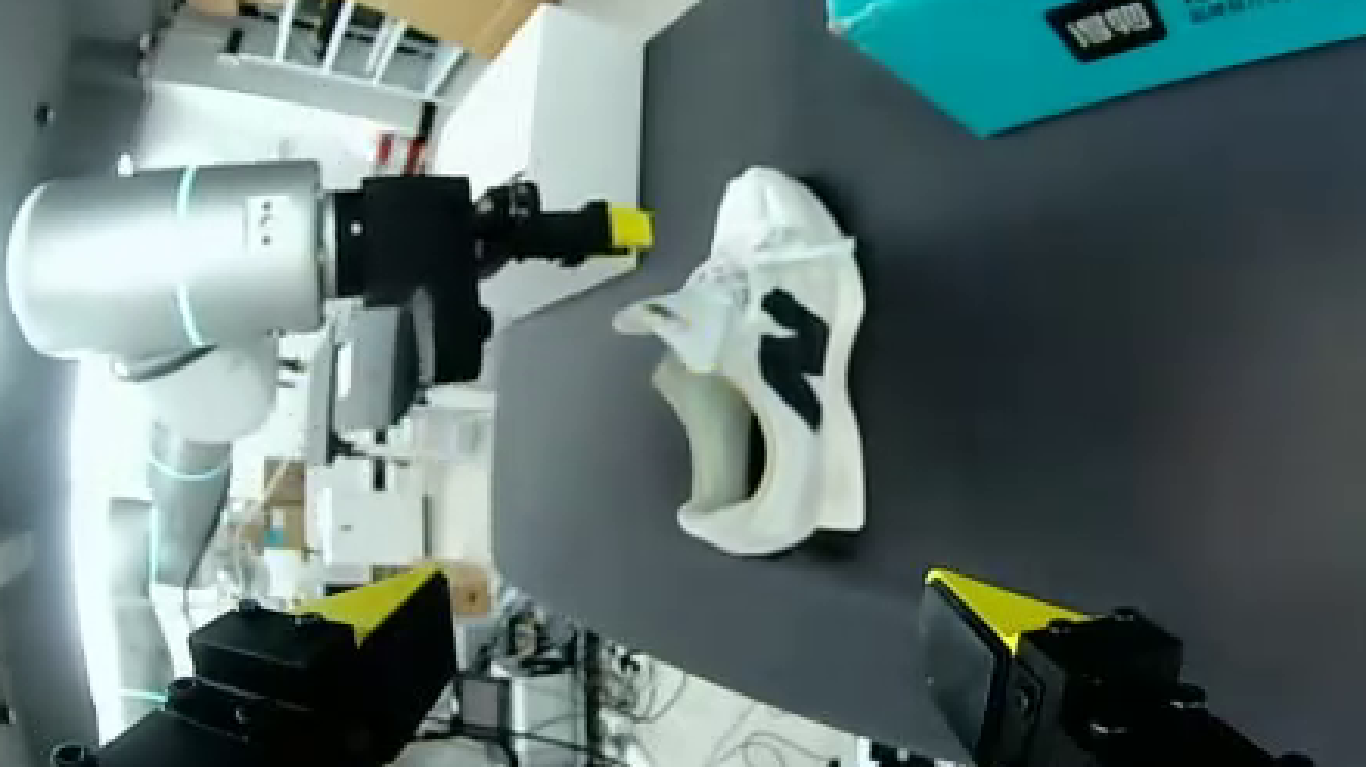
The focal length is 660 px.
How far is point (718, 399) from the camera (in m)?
0.452
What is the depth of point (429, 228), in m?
0.325
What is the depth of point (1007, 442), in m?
0.361
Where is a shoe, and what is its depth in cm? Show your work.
Pixel: (759, 330)
Edges: (716, 224), (806, 534)
Size in the image = √((806 - 716)² + (534 - 224)²) = 323 px
Real size ≈ 22.4 cm
Distance = focal length · real size / size in the image = 660 · 22.4 / 323 = 45.8 cm
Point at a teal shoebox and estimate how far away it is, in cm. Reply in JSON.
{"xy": [1029, 4], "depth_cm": 25.1}
